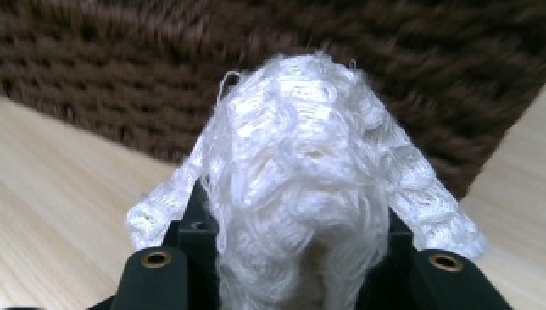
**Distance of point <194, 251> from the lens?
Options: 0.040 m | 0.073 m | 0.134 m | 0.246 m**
0.073 m

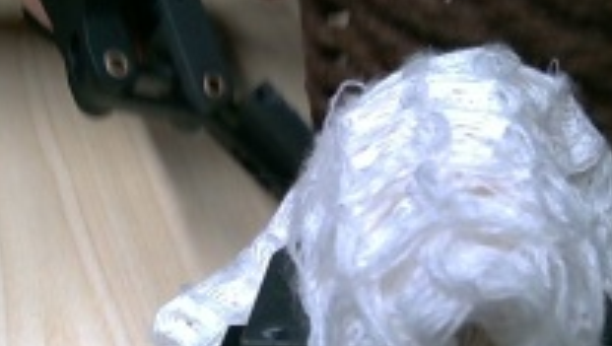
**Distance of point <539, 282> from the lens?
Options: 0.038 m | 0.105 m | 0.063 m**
0.063 m

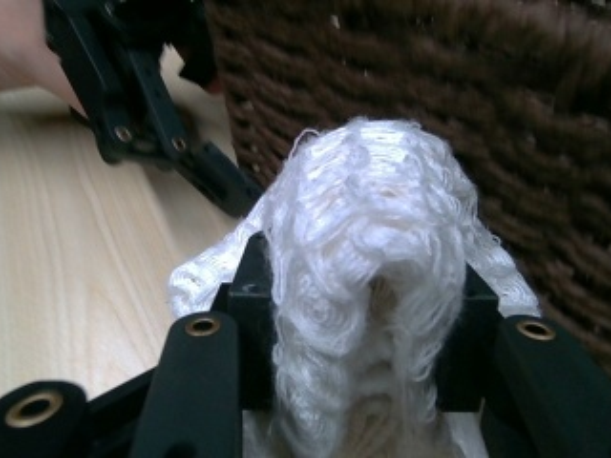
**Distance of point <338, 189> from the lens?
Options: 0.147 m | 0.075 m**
0.075 m

